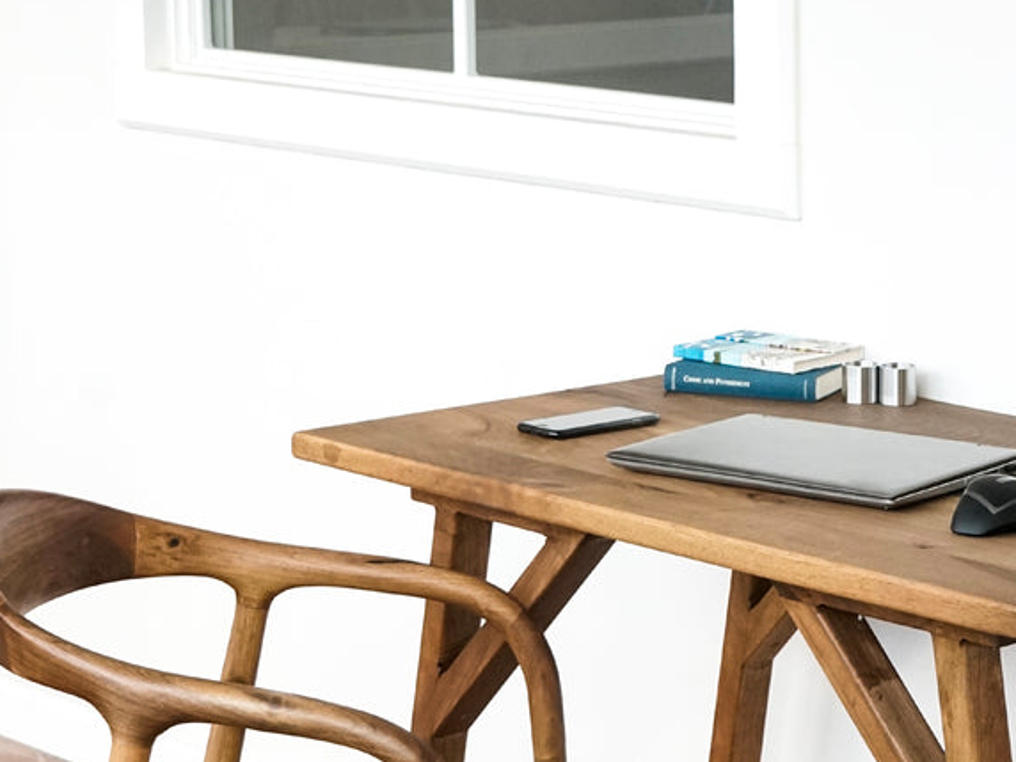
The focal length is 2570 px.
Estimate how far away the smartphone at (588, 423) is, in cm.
263.5
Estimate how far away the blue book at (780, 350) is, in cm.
279.5
